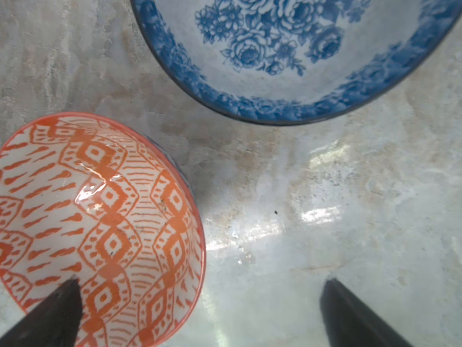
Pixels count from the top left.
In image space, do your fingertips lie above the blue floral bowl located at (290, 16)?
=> No.
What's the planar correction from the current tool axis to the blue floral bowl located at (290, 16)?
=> You'd move 4.7 cm right and 8.6 cm up.
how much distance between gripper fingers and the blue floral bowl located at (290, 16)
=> 12.8 cm away.
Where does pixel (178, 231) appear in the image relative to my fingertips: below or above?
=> In the image, pixel (178, 231) is above the fingertips.
